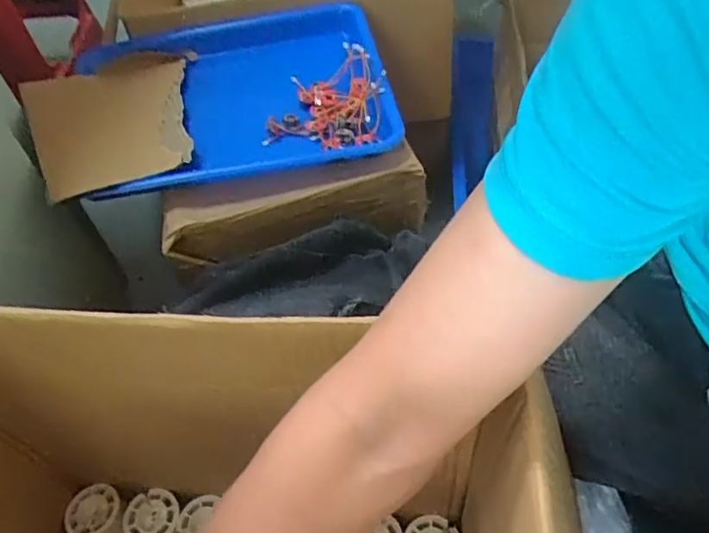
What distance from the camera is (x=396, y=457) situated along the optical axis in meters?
0.294

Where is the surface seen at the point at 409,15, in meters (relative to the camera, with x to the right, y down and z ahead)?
(0.078, -0.353, 0.839)

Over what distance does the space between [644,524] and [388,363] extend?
0.221 metres

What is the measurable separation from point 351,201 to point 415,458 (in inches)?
12.91

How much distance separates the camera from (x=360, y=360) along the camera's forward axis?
283 mm

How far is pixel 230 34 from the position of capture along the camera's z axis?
2.275 feet

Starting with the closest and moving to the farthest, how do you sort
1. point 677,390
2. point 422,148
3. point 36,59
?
point 677,390, point 422,148, point 36,59

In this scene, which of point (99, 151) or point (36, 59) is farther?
point (36, 59)

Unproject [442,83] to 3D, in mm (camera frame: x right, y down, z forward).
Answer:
(163, -338, 1106)

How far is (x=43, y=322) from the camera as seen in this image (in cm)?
35.3

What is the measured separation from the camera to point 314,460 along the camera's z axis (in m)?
0.295

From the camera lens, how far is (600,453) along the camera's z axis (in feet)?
1.257

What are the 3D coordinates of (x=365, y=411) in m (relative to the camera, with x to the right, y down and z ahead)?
(0.005, 0.068, 0.281)

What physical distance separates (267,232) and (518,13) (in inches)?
19.30

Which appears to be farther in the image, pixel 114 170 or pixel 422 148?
pixel 422 148

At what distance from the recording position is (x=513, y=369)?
0.837 ft

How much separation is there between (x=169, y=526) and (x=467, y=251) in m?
0.501

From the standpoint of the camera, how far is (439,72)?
3.493 ft

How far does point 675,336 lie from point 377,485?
21.3cm

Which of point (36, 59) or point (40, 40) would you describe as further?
point (40, 40)

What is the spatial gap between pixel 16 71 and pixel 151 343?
0.918 meters

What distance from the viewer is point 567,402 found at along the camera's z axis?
385 millimetres

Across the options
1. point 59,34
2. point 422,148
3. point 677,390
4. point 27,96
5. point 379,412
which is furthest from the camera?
point 59,34
